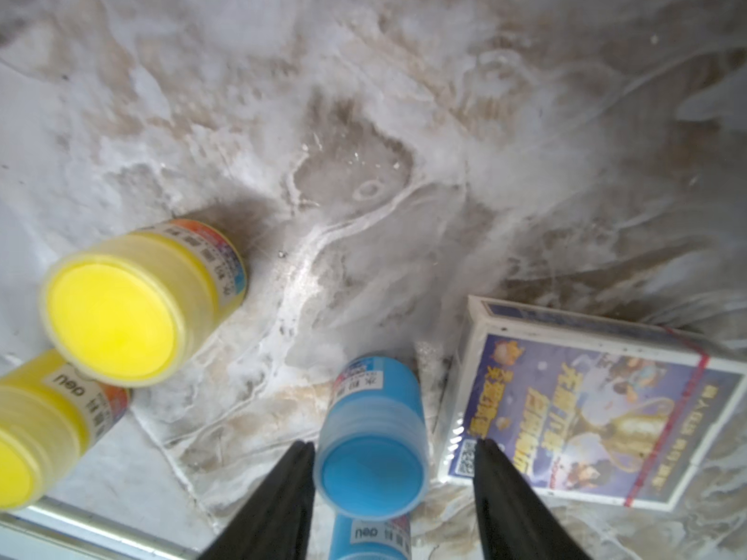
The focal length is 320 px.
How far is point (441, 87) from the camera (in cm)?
8.8
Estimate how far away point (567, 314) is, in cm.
10.6
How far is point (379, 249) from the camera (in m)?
0.103
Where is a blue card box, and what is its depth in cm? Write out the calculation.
Pixel: (585, 416)
Opposite edges: (449, 386), (720, 432)
Size in pixels = √((720 − 449)² + (432 − 386)²) = 275 px
True size ≈ 9.0 cm
Depth = focal length × true size ÷ size in pixels = 320 × 9.0 ÷ 275 = 10.5 cm
